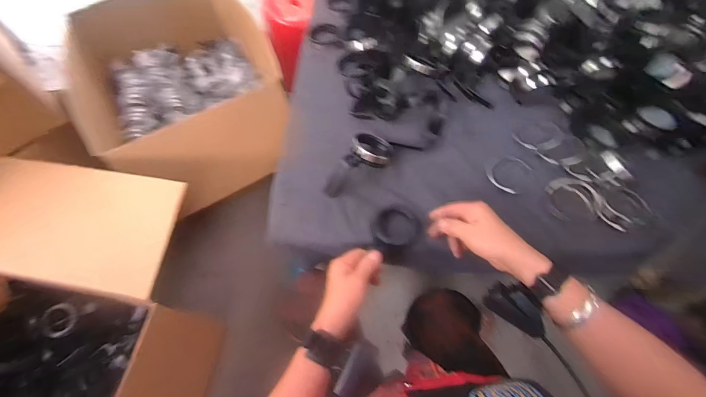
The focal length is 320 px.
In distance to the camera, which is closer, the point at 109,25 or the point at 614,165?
the point at 614,165

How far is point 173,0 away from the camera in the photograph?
3.690 feet

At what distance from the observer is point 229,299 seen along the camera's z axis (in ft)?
3.340

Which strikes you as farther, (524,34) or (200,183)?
(200,183)

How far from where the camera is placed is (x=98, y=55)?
111.9 centimetres

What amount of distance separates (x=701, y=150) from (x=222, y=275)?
3.786 feet

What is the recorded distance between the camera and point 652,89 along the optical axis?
541 millimetres

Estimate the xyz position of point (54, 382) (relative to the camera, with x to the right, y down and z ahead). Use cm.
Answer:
(-62.3, 38.4, 67.4)

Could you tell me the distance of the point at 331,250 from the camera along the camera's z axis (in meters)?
0.496

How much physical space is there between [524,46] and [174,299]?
1112 millimetres

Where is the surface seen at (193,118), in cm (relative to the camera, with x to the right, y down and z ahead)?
(-41.7, -21.0, 84.5)

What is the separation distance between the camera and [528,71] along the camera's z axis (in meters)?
0.583

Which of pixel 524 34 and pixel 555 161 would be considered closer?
pixel 555 161

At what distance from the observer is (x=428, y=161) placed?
557mm

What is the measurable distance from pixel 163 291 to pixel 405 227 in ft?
2.715

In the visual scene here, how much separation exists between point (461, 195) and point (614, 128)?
296 mm

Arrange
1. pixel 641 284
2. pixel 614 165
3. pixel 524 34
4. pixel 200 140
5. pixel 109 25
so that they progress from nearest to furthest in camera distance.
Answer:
1. pixel 641 284
2. pixel 614 165
3. pixel 524 34
4. pixel 200 140
5. pixel 109 25

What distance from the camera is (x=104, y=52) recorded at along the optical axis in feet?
3.685

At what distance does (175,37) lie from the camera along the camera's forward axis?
1193mm

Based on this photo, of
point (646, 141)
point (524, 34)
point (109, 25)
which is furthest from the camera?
point (109, 25)

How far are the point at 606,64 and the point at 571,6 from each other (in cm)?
16.1

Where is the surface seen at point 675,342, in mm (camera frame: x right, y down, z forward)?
(831, 372, 832)
